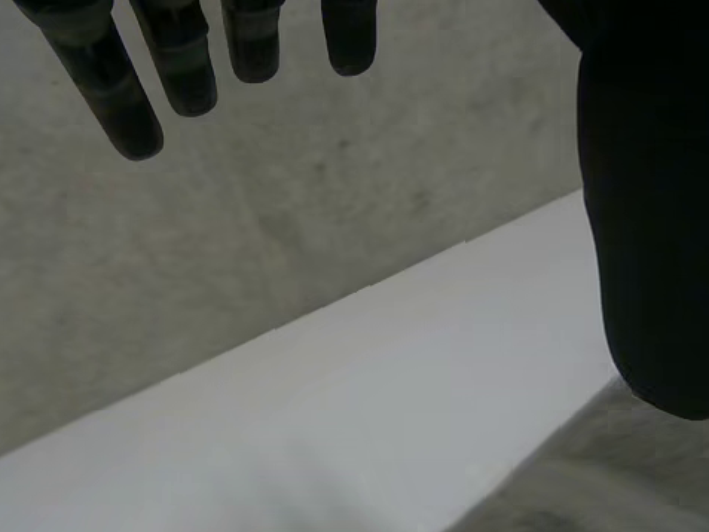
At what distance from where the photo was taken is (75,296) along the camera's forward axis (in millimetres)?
573

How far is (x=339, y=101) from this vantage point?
2.095ft

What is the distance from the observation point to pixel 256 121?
0.609 meters

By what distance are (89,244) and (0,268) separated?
0.079 metres

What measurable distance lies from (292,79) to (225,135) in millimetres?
92

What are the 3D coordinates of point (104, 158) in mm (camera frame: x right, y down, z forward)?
(-236, -102, 564)

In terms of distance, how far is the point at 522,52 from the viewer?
2.332 feet

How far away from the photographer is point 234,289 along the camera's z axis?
0.628m

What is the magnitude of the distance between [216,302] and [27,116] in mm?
243

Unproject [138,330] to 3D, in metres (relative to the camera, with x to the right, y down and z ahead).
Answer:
(-0.220, 0.067, 0.599)

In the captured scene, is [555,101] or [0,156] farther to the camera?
[555,101]

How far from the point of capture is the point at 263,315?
0.640 meters

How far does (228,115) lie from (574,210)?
0.384m

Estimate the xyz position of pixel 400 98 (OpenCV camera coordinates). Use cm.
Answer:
(5.2, -18.7, 66.3)

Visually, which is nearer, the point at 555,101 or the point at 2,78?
the point at 2,78

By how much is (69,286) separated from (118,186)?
0.107 metres

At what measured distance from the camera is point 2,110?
1.733ft

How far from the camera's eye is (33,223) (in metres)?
0.550

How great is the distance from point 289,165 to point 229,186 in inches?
2.63

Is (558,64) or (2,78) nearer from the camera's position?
(2,78)

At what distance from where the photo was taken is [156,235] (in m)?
0.591
